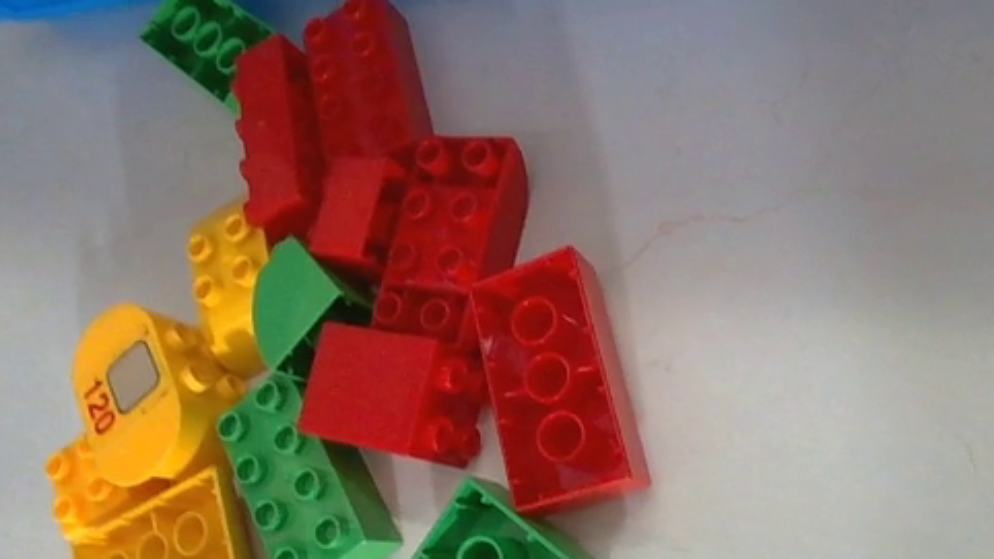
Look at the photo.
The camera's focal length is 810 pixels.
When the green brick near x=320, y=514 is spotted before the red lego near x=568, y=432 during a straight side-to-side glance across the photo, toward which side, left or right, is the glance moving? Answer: right
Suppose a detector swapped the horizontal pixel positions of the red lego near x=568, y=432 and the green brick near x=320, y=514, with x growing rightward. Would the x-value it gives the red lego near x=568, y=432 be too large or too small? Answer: too small
